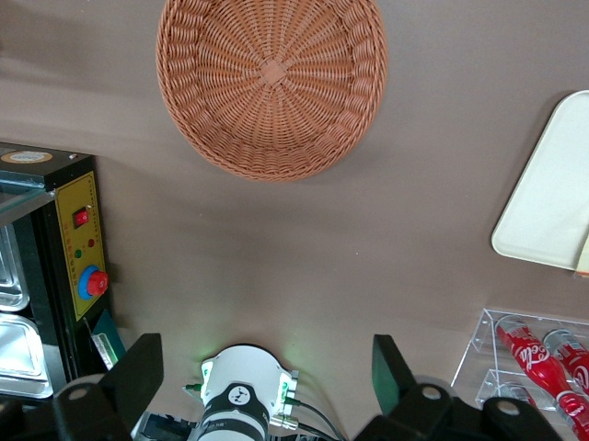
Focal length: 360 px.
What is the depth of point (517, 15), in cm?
45.5
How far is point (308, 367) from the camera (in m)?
0.739
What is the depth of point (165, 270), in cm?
65.7
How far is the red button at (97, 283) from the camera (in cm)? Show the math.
Actual span ≈ 4.0 cm
Opposite edges: (97, 271), (97, 295)
Apparent span = 295 − 271 = 24 px
Distance from the camera = focal length × actual span ÷ apparent span = 360 × 4.0 ÷ 24 = 60.0 cm
